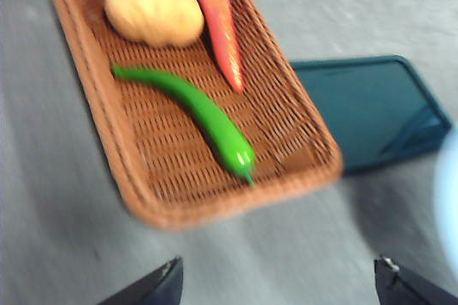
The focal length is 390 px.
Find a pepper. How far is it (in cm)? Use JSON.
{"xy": [214, 122], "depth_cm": 36.0}
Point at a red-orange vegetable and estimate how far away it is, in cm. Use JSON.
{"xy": [220, 35], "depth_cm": 40.3}
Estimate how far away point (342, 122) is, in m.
0.472
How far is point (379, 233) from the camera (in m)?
0.415
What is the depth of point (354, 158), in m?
0.449
